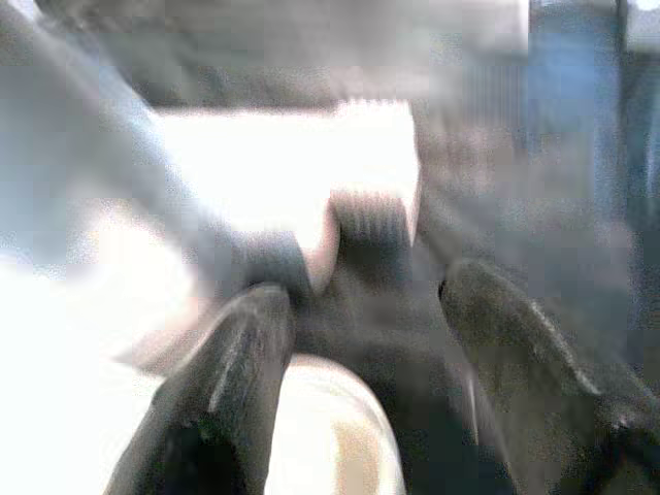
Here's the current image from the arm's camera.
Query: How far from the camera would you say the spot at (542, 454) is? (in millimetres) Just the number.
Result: 65
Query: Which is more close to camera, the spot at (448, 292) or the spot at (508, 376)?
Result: spot at (508, 376)
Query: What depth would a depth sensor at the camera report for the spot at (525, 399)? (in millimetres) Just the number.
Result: 69
